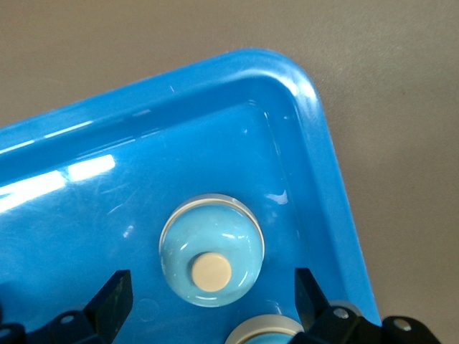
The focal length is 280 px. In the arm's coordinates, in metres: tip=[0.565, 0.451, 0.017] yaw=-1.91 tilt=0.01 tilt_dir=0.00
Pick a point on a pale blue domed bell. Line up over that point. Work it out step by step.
Pale blue domed bell: at (211, 259)
Where the gripper would land: (212, 274)
Error right in the image ≈ 0.001 m
Error up in the image ≈ 0.019 m
Image right, in the arm's axes = (cos(yaw), sin(yaw)) = (cos(-1.91), sin(-1.91)) = (-0.333, -0.943)
Image up, in the arm's axes = (-sin(yaw), cos(yaw)) = (0.943, -0.333)
Move = error right * image right + error up * image up = 0.001 * (-0.333, -0.943) + 0.019 * (0.943, -0.333) = (0.018, -0.007) m
Target = tip + move = (0.565, 0.451) + (0.018, -0.007) = (0.583, 0.444) m
Length of the move = sqrt(0.018^2 + (-0.007)^2) = 0.019 m
Lined up to begin with (within 0.02 m)? 0.019 < 0.02, so yes
